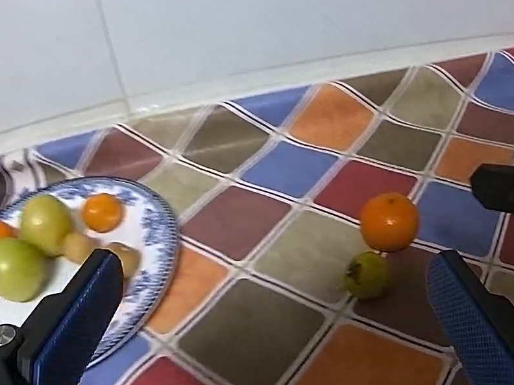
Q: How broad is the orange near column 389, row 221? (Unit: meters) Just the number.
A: 0.040
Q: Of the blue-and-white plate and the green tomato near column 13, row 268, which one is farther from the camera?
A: blue-and-white plate
